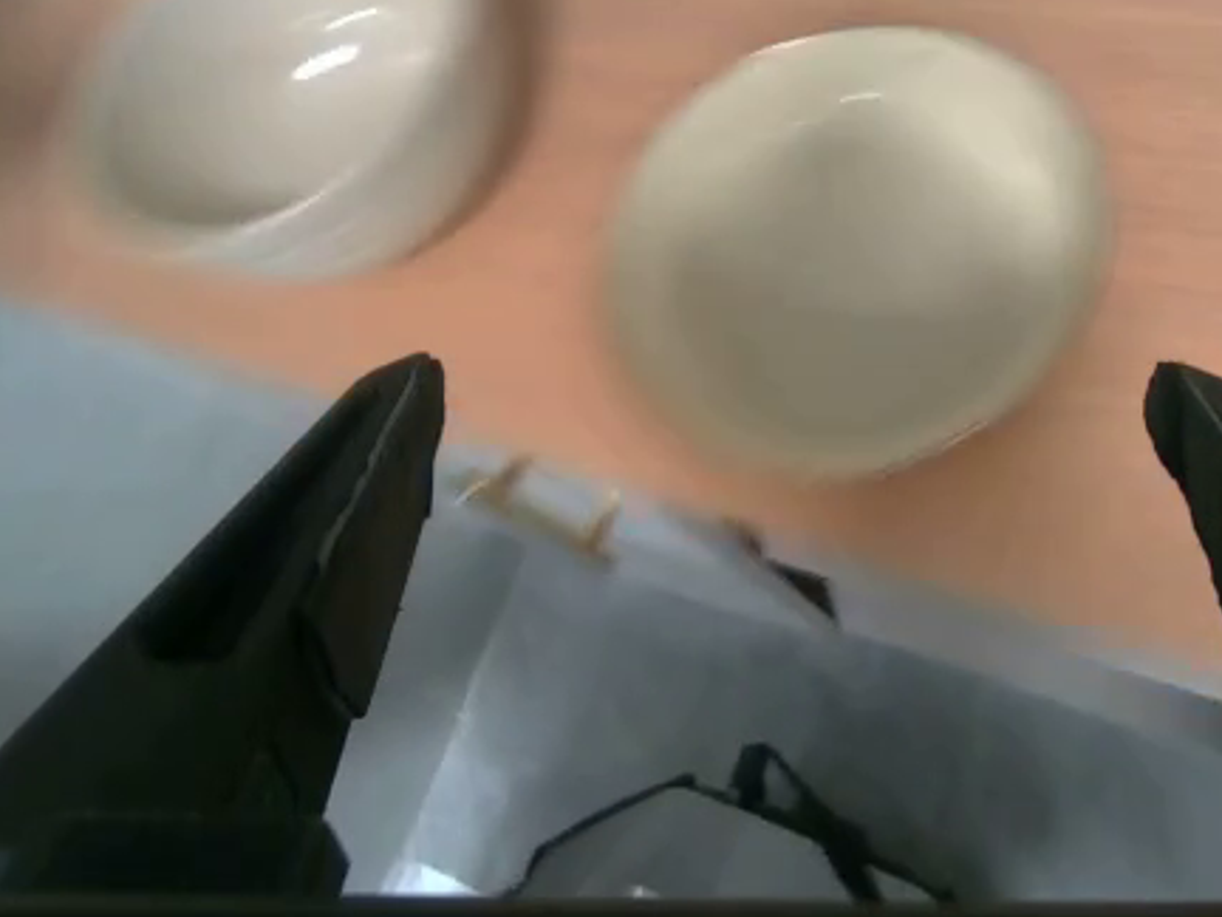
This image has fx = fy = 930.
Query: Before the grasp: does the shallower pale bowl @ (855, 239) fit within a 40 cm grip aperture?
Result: Yep.
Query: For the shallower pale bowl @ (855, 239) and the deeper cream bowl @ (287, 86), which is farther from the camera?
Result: The deeper cream bowl.
